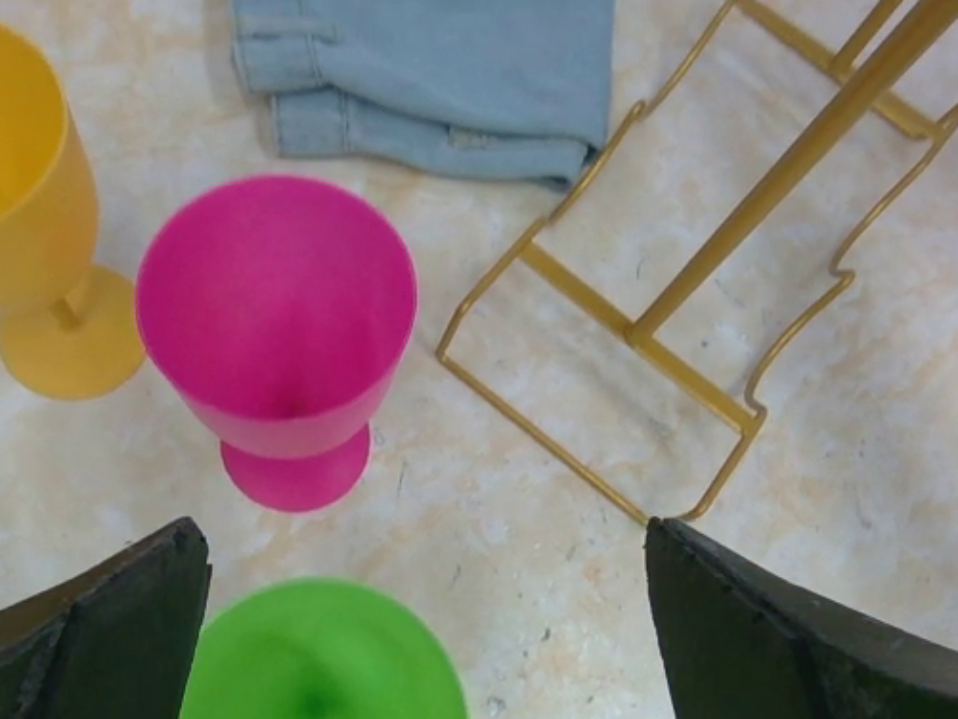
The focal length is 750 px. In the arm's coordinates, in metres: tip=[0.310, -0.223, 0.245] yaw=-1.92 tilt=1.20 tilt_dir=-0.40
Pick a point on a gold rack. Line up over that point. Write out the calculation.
Gold rack: at (865, 83)
Spot straight below the gripper: (373, 631)
Error right in the image ≈ 0.122 m
Error up in the image ≈ 0.132 m
Image right, in the arm's axes = (cos(yaw), sin(yaw)) = (cos(-1.92), sin(-1.92)) = (-0.342, -0.940)
Image up, in the arm's axes = (-sin(yaw), cos(yaw)) = (0.940, -0.342)
Move = error right × image right + error up × image up = 0.122 × (-0.342, -0.940) + 0.132 × (0.940, -0.342) = (0.082, -0.160) m
New position = tip + move = (0.310, -0.223) + (0.082, -0.160) = (0.392, -0.383) m
Length of the move = √(0.082² + (-0.160)²) = 0.180 m
Already lined up (within 0.02 m)? 0.180 ≥ 0.02, so no
